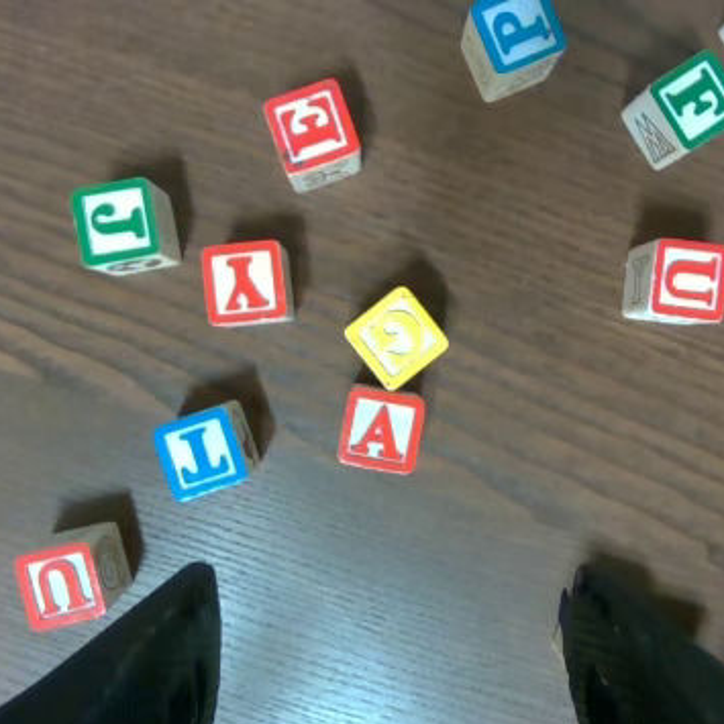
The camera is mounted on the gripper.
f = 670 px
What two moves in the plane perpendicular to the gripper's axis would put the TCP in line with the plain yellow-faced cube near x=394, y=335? Move 0.3 cm right and 2.9 cm down.
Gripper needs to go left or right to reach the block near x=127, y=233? Hmm, left.
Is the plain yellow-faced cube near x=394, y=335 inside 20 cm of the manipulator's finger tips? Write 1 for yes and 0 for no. 1
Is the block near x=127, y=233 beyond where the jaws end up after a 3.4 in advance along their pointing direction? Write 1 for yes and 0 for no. 1
